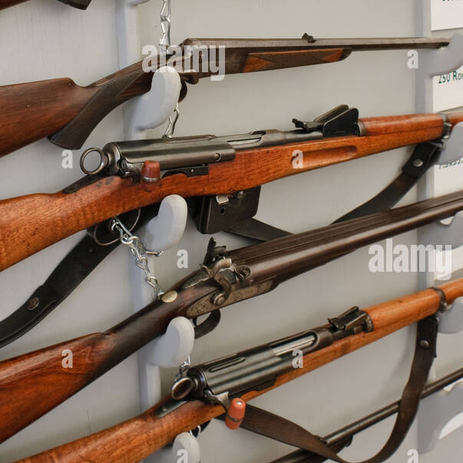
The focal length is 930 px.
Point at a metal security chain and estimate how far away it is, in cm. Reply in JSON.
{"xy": [137, 253], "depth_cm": 125.0}
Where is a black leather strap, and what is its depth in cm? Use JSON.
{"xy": [400, 424], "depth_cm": 161.3}
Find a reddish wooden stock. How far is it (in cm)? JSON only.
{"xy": [128, 443], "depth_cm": 119.6}
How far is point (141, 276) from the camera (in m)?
1.279
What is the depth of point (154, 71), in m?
1.203
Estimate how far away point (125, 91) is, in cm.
119.9
